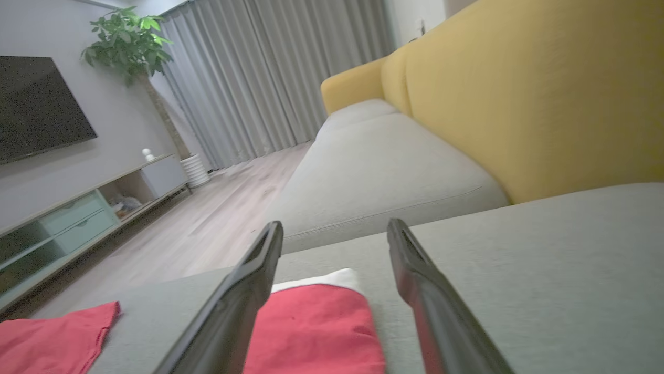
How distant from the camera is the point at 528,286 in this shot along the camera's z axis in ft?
0.735

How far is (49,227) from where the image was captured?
1.595 m

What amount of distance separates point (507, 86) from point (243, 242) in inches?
51.52

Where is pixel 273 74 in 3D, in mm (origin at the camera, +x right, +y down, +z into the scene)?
(-761, -1451, 3471)

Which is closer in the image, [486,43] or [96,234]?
[486,43]

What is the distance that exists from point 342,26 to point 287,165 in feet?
6.049

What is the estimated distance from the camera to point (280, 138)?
3.764 metres

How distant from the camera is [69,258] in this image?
5.372 ft

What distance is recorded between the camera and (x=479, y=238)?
30.5 cm

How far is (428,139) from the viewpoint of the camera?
828mm

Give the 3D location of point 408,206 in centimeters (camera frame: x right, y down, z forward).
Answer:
(15.6, 4.0, 52.9)

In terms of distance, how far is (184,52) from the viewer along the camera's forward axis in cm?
344.3

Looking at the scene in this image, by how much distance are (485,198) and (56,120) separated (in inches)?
118.06

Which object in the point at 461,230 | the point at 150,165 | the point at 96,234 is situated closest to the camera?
the point at 461,230

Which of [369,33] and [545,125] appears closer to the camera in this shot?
[545,125]

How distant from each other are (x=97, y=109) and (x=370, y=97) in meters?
2.659

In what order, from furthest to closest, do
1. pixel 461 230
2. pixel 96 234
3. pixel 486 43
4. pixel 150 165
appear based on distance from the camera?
pixel 150 165, pixel 96 234, pixel 486 43, pixel 461 230

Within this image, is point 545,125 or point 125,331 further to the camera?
point 545,125

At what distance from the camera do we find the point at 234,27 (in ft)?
10.853

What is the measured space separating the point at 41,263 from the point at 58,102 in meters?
1.334

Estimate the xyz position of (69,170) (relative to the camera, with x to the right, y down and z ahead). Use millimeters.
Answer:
(-2196, -139, 2101)

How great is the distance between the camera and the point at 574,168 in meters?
0.422

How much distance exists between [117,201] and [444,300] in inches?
117.54
